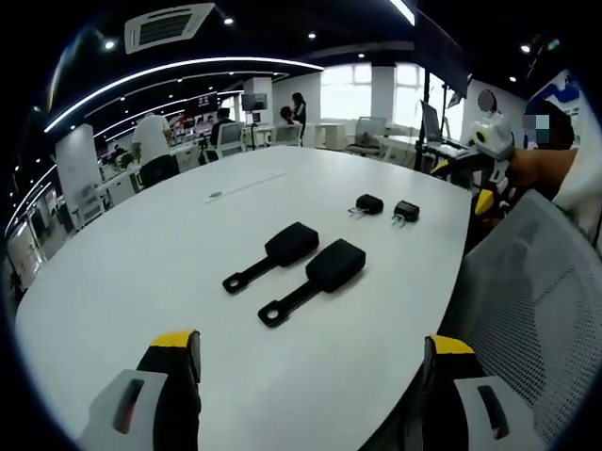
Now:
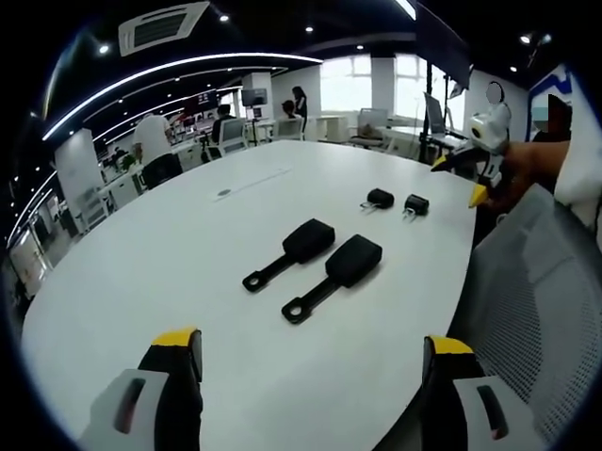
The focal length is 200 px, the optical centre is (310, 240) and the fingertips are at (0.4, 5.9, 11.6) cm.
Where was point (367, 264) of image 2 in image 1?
[350, 269]
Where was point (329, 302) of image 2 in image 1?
[308, 306]
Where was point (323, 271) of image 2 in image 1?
[304, 275]
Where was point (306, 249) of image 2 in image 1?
[291, 252]
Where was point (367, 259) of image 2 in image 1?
[350, 264]
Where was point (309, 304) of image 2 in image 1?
[287, 308]
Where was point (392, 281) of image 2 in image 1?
[376, 286]
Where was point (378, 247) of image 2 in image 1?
[361, 252]
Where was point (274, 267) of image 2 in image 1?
[255, 270]
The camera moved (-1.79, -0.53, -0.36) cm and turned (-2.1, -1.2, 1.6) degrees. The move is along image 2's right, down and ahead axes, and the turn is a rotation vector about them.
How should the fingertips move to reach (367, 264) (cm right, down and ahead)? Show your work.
Same point in image 1: (350, 269)
Lens distortion: too large to triangulate
Estimated depth ≈ 25.0 cm
Right of the camera ≈ 7.4 cm
Down from the camera ≈ 3.1 cm
From the fingertips = (right, down, depth) - fingertips = (7.4, 3.1, 25.0) - (0.4, 5.9, 11.6) = (7.0, -2.8, 13.4) cm
Would the fingertips close on that exact spot? no
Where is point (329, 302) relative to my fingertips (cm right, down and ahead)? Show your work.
Same point in image 1: (308, 306)
Lens distortion: small
Corrected for the turn = (308, 306) rotated by (2.1, 1.2, -1.6) degrees = (314, 298)
Disparity in x = 314 - 329 = -15 px
Pixels from centre = 314 - 310 = 4 px
Depth = (focal length · move right - pixels from centre · move ahead) / disparity = (200 · (-1.79) - 4 · (-0.36)) / (-15) = (-358 - (-1.44)) / (-15) = -356.56 / (-15) = 23.8 cm
Right of the camera ≈ 2.3 cm
Down from the camera ≈ 7.7 cm
From the fingertips = (right, down, depth) - fingertips = (2.3, 7.7, 23.8) - (0.4, 5.9, 11.6) = (1.9, 1.8, 12.2) cm
Would the fingertips close on that exact spot? no
